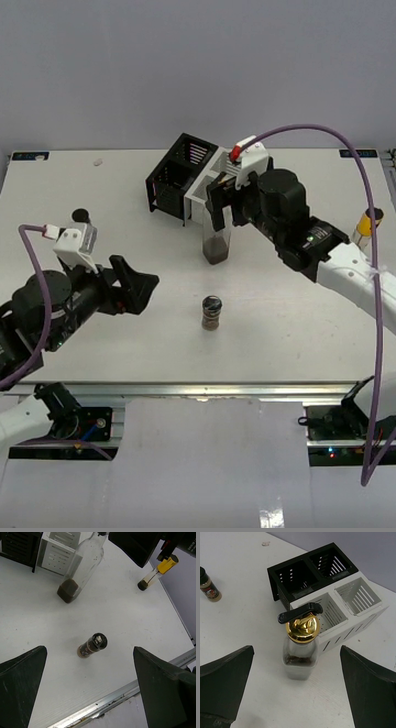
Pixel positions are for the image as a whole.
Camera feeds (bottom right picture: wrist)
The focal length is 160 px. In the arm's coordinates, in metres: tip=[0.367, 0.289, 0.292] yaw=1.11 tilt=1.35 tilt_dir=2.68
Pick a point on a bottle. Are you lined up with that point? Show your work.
Bottle: at (301, 654)
Where the gripper would land if lowered vertically: (297, 688)
Gap right in the image ≈ 0.006 m
Gap up in the image ≈ 0.017 m
Image right, in the arm's axes = (cos(yaw), sin(yaw)) = (cos(1.11), sin(1.11)) = (0.445, 0.896)
Image up, in the arm's axes = (-sin(yaw), cos(yaw)) = (-0.896, 0.445)
Move = gap right * image right + gap up * image up = 0.006 * (0.445, 0.896) + 0.017 * (-0.896, 0.445) = (-0.013, 0.013) m
Target = tip + move = (0.367, 0.289) + (-0.013, 0.013) = (0.354, 0.302) m
Length of the move = sqrt((-0.013)^2 + 0.013^2) = 0.018 m
Lined up (within 0.02 m)? 0.018 < 0.02, so yes
